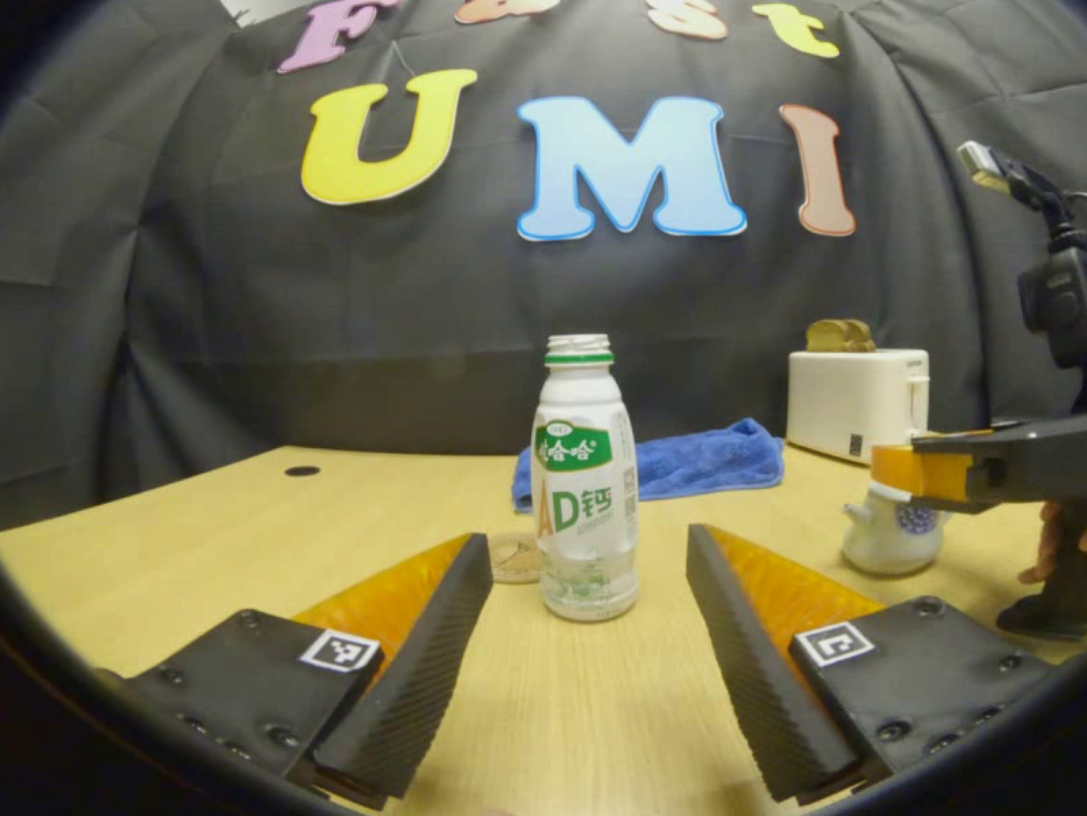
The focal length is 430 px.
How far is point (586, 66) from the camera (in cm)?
67.4
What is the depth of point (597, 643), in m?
0.21
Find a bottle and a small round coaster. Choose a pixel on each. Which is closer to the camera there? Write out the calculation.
Bottle: at (582, 433), depth ≈ 23.2 cm
Small round coaster: at (515, 560), depth ≈ 33.4 cm
Depths: 23.2 < 33.4
Closer to the camera: bottle
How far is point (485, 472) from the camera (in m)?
0.60
